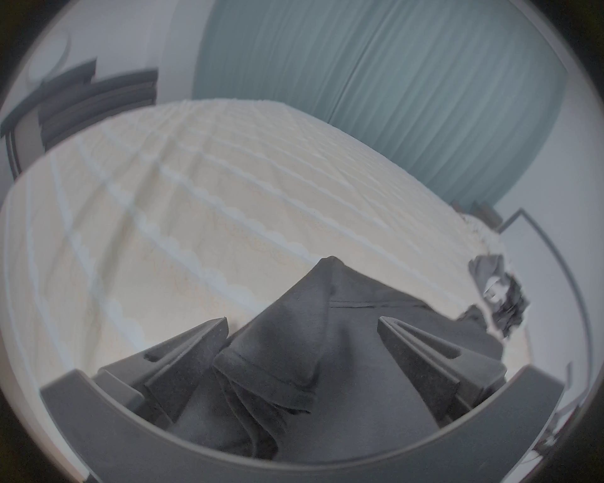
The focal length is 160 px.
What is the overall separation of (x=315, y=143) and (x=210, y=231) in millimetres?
456

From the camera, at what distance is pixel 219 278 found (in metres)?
0.13

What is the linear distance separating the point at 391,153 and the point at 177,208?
4.871 feet

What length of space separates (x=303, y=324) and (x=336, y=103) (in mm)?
1500

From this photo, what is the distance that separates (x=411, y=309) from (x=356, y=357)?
0.336 ft

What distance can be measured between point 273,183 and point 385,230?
0.21m

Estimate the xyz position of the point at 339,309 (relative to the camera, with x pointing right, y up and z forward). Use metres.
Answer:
(0.036, -0.064, 0.143)

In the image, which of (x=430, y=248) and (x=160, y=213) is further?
(x=430, y=248)

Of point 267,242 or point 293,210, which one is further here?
point 293,210

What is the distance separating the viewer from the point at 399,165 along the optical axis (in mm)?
1165

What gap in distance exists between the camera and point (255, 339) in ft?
0.32

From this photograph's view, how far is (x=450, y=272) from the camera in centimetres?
28.5

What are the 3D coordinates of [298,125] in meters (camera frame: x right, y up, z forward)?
(-0.011, 0.458, 0.566)

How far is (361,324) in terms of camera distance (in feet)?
0.46

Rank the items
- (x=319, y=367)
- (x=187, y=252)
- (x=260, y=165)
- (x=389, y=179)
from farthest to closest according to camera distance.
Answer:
(x=389, y=179)
(x=260, y=165)
(x=187, y=252)
(x=319, y=367)

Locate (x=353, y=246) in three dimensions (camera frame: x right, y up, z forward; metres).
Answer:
(0.072, -0.008, 0.216)

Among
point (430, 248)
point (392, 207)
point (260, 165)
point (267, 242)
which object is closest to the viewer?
point (267, 242)

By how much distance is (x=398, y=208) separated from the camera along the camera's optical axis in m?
0.38

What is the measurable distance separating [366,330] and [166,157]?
1.158ft

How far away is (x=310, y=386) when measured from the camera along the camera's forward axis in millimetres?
92

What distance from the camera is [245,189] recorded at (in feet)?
0.69

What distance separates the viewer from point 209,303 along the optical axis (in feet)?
0.37

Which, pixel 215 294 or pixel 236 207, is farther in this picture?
pixel 236 207
